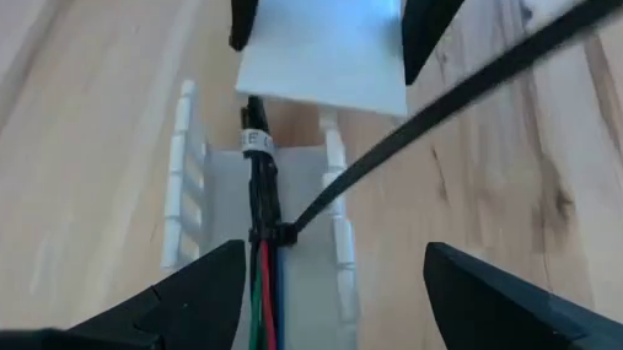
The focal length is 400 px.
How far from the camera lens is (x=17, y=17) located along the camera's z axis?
0.218 m

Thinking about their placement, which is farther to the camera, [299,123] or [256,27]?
[299,123]

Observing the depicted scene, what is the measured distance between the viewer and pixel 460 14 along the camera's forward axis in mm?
213

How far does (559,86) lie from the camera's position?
0.191m

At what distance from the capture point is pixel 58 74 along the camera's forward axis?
0.199 meters

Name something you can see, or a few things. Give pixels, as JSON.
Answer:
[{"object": "looped black ziptie", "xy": [420, 113]}, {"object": "cables", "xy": [268, 323]}]

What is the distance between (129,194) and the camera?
0.168 m

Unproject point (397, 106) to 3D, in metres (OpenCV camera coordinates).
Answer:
(0.029, -0.023, 0.137)

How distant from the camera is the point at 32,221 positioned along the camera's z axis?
6.38 inches

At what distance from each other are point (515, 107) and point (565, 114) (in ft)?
0.073

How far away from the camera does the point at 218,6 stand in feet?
0.725

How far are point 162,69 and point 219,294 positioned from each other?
15.4cm

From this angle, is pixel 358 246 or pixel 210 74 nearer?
pixel 358 246

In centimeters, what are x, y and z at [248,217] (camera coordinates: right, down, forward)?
(-2.5, 1.7, 16.0)

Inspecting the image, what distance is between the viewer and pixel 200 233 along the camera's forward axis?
15.5 cm

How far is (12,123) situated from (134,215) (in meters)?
0.083

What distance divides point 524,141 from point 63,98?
0.713 ft
